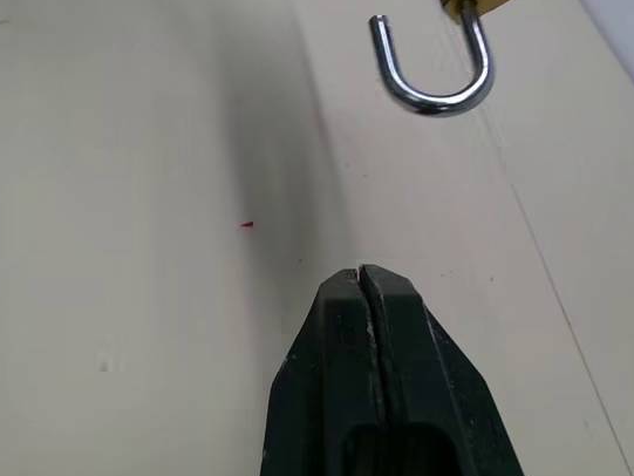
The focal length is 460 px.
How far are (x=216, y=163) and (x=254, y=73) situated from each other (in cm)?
7.6

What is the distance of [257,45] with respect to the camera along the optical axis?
0.944 feet

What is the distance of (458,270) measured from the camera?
0.270 metres

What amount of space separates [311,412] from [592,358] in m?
0.278

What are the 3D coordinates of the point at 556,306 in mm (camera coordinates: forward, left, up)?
(288, -149, -43)

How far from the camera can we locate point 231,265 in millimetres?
208

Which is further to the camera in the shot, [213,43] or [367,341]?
[213,43]

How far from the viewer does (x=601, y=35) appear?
0.510m

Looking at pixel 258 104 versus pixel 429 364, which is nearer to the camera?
pixel 429 364

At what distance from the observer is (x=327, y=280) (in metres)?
0.086

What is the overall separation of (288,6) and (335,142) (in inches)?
4.46

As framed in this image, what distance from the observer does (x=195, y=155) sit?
23.1 centimetres

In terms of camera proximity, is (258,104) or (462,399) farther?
(258,104)

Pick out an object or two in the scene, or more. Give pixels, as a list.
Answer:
- shackle [436,67]

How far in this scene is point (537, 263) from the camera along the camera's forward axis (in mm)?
300

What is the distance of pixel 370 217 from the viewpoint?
0.855 feet

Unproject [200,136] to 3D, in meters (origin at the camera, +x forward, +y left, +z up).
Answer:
(0.238, 0.060, 0.052)

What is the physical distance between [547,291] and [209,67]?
247 mm
